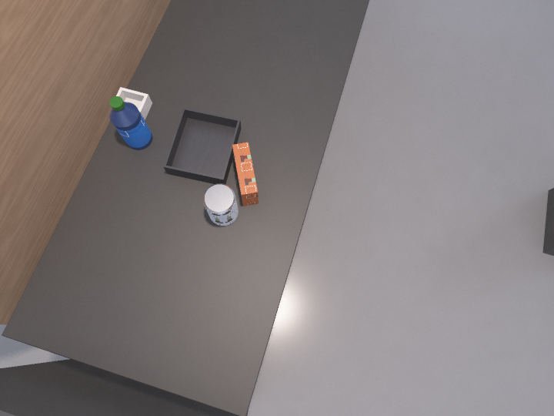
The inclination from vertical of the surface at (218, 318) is 90 degrees.
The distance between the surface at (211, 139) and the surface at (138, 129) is 0.190 m.
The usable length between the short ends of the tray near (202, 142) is 0.164 m.
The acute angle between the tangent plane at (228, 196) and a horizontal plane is 0 degrees.
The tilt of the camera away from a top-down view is 18 degrees.
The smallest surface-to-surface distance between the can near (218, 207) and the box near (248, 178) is 0.014 m.
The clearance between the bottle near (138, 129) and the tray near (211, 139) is 0.068 m.
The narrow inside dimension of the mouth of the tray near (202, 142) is 0.144 m.
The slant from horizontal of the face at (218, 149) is 0 degrees.
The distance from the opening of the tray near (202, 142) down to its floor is 0.041 m.
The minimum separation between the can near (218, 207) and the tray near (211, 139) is 0.033 m.
